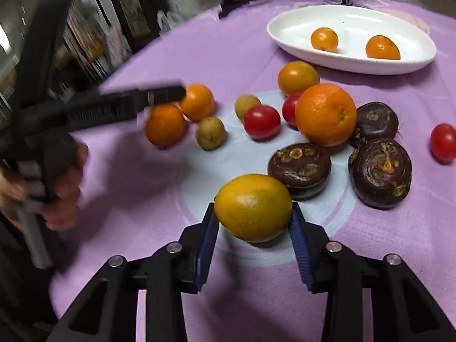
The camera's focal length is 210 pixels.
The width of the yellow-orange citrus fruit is 4 centimeters.
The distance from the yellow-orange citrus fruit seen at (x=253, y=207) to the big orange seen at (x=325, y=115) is 7 centimeters.
